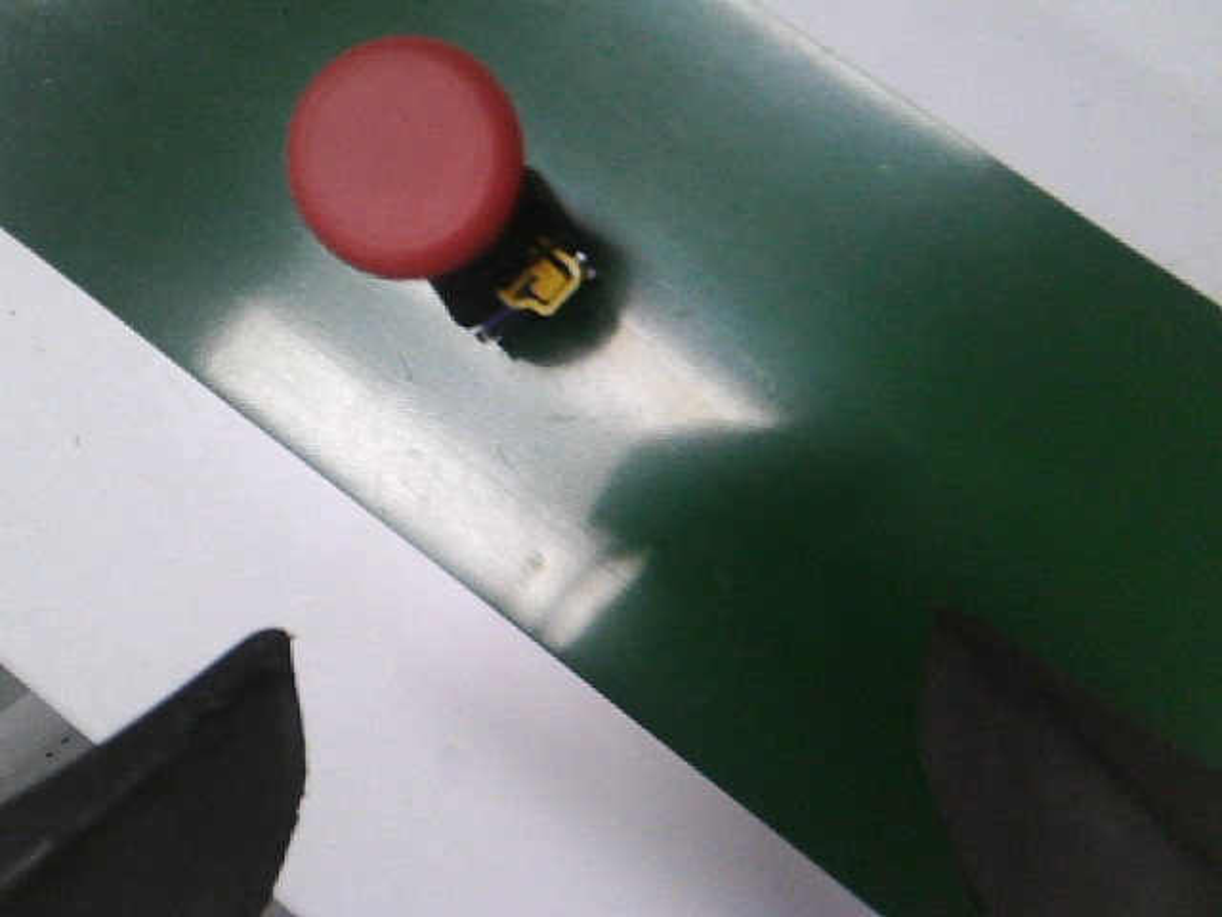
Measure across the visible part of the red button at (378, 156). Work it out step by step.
Physical size ≈ 3.6 cm
Edges: (289, 156), (522, 156)
Apparent size = 522 - 289 = 233 px
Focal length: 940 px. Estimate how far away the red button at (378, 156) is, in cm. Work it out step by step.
Depth = focal length × physical size / apparent size = 940 × 3.6 / 233 = 14.5 cm
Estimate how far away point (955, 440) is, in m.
0.206
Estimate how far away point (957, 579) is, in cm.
20.6
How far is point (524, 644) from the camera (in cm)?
28.9
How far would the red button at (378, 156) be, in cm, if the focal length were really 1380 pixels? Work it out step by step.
Depth = focal length × physical size / apparent size = 1380 × 3.6 / 233 = 21.3 cm
